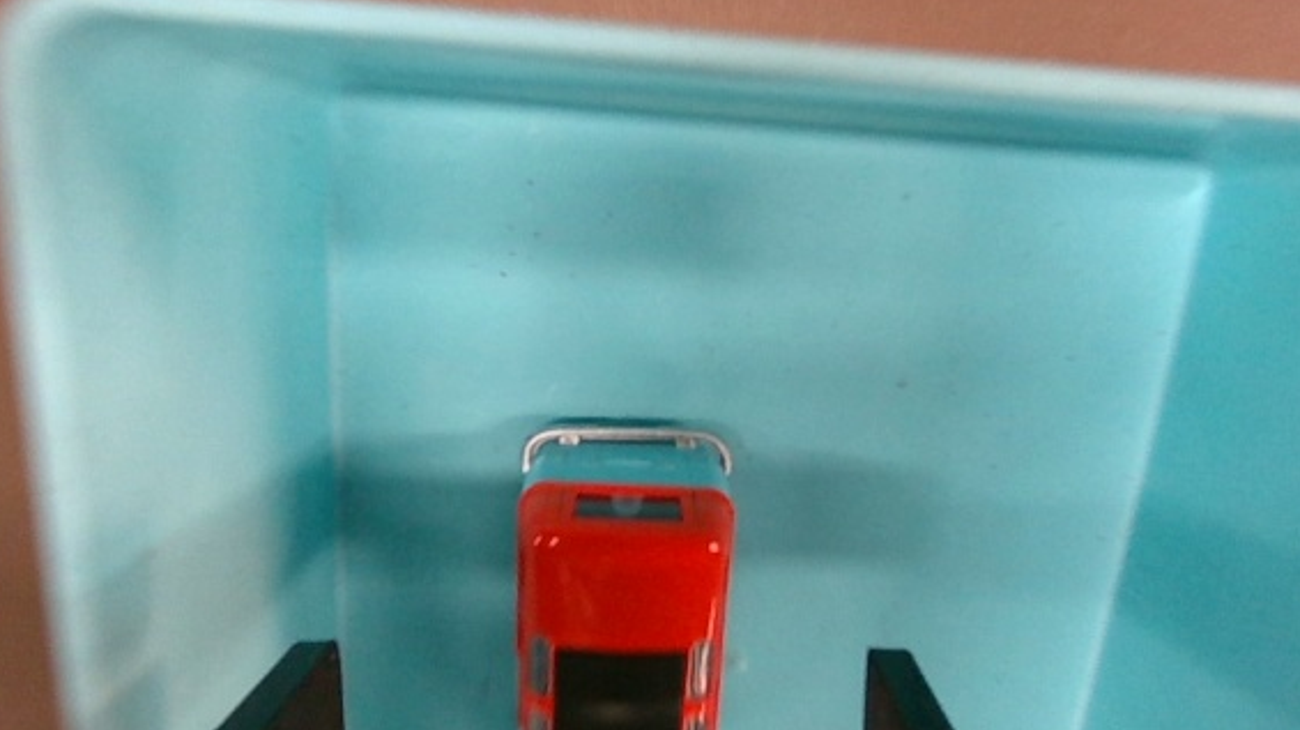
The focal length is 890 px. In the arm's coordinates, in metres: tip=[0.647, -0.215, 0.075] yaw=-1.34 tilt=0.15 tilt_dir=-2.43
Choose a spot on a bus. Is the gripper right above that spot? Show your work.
Bus: pixel (622, 687)
Where the gripper would land: (610, 614)
Error right in the image ≈ 0.001 m
Error up in the image ≈ -0.016 m
Image right, in the arm's axes = (cos(yaw), sin(yaw)) = (cos(-1.34), sin(-1.34)) = (0.229, -0.973)
Image up, in the arm's axes = (-sin(yaw), cos(yaw)) = (0.973, 0.229)
Move = error right × image right + error up × image up = 0.001 × (0.229, -0.973) + (-0.016) × (0.973, 0.229) = (-0.015, -0.005) m
New position = tip + move = (0.647, -0.215) + (-0.015, -0.005) = (0.632, -0.220) m
Length of the move = √((-0.015)² + (-0.005)²) = 0.016 m
Lined up (within 0.02 m)? 0.016 < 0.02, so yes
